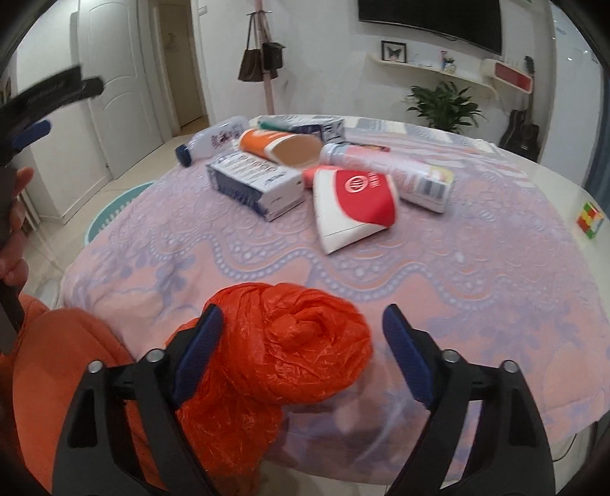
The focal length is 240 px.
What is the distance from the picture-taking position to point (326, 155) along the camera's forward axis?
28.2cm

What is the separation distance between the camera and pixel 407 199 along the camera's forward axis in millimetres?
244

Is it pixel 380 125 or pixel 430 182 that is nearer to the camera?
pixel 430 182

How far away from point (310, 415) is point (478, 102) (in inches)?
79.94

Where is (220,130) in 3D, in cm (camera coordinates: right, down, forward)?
(-15.9, -22.4, 38.7)

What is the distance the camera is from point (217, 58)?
1359 mm

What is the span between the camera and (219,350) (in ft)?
0.336

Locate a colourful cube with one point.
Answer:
(590, 220)

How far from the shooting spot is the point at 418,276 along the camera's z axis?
6.92 inches

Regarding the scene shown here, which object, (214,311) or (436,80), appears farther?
(436,80)

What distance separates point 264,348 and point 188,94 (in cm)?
363.6

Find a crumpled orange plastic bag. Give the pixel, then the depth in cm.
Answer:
[290,355], 9.8 cm

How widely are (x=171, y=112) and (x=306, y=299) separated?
298.4 cm

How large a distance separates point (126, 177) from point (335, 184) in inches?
83.57

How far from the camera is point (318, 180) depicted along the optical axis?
22.6cm

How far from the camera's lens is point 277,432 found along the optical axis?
3.73 inches

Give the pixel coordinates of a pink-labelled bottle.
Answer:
(389, 172)

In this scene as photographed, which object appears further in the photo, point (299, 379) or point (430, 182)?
point (430, 182)

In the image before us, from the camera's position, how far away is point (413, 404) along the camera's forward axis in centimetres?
10.7

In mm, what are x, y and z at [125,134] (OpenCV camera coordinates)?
(-1677, -1059, 1530)

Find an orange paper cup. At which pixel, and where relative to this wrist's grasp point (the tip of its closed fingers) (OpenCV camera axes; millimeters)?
[278,147], offset (-30, -151, 120)
